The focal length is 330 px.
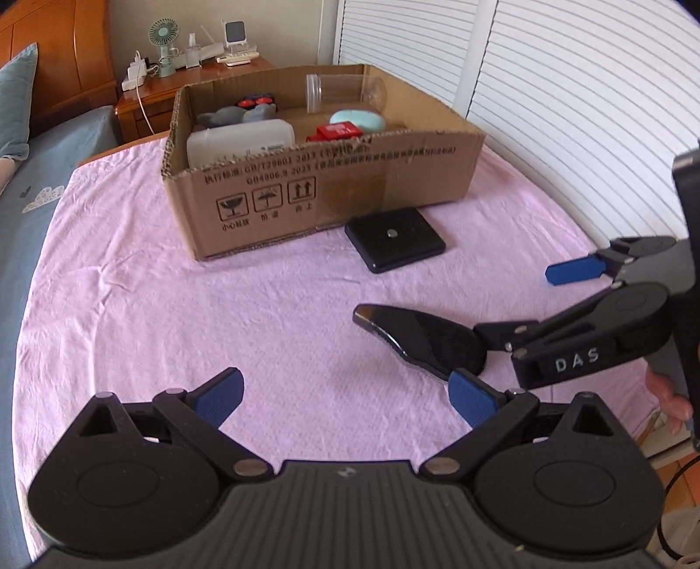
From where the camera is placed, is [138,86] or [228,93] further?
[138,86]

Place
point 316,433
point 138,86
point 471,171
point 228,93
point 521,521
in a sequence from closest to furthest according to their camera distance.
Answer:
point 521,521
point 316,433
point 471,171
point 228,93
point 138,86

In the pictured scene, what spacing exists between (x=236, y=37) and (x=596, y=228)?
1.062 metres

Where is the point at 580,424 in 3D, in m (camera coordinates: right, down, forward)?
(0.069, 0.038, 0.072)

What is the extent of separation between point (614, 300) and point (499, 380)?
8.9cm

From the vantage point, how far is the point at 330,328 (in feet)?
0.655

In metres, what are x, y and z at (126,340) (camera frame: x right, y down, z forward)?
(-0.145, 0.031, 0.180)

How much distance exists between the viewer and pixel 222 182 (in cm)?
18.0

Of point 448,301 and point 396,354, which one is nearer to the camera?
point 396,354

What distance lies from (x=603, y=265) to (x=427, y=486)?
0.223 metres

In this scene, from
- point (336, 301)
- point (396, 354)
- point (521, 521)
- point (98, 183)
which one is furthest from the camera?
point (98, 183)

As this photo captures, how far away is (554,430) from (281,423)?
0.135 metres

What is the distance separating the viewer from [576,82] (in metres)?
0.342

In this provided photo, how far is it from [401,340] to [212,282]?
13.2 centimetres

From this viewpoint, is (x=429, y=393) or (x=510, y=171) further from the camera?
(x=510, y=171)

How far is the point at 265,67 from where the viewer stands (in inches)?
30.17

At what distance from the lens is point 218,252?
8.72 inches

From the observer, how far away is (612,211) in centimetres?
37.9

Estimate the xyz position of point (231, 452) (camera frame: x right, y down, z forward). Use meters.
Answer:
(-0.026, 0.036, 0.064)

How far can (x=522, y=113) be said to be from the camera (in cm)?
47.3

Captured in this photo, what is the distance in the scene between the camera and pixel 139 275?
211mm

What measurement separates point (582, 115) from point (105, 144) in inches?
39.37

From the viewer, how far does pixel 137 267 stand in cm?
21.6
